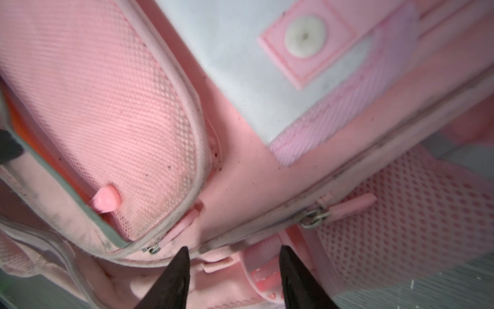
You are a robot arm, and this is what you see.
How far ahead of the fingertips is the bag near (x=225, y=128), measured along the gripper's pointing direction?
0.9 cm
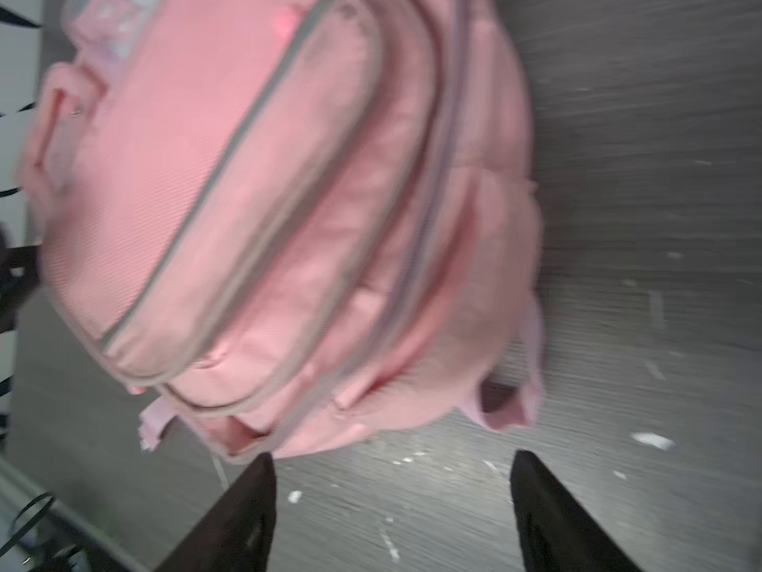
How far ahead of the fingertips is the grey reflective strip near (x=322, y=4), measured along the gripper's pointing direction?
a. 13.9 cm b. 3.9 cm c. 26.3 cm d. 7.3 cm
a
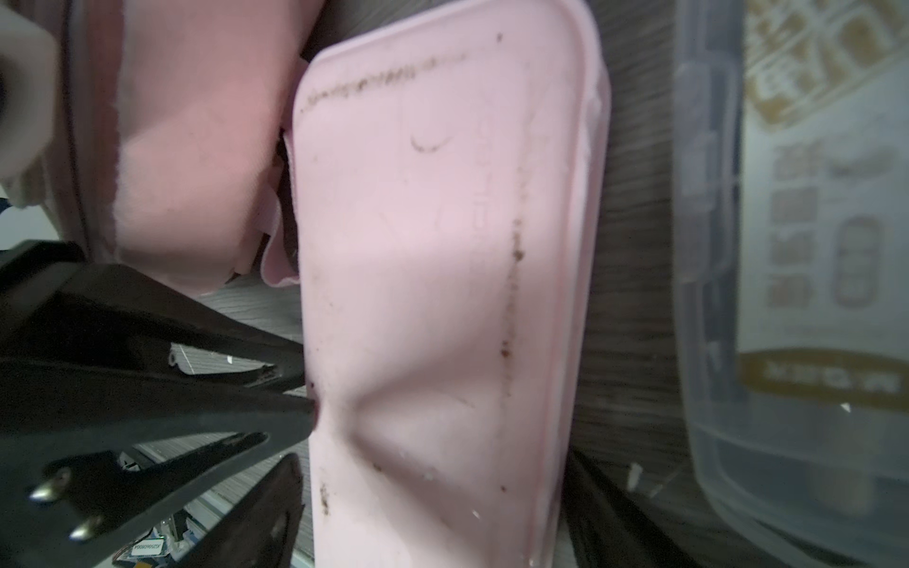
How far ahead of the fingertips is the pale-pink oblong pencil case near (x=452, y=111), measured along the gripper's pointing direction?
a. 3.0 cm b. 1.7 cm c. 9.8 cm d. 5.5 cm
b
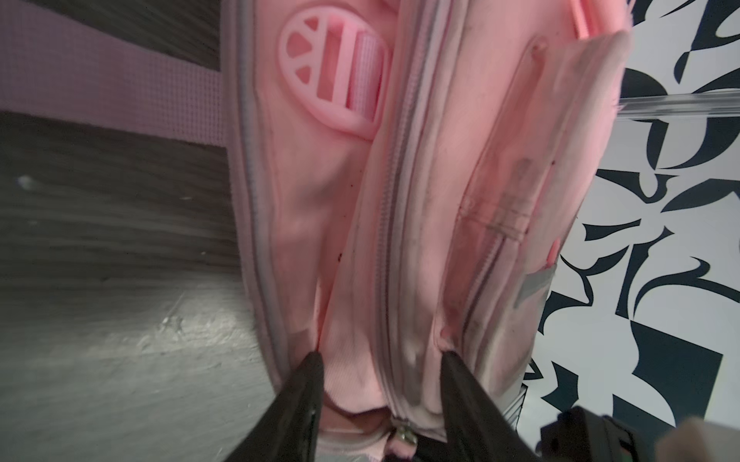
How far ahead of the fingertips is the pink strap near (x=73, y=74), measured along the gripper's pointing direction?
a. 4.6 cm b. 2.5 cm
b
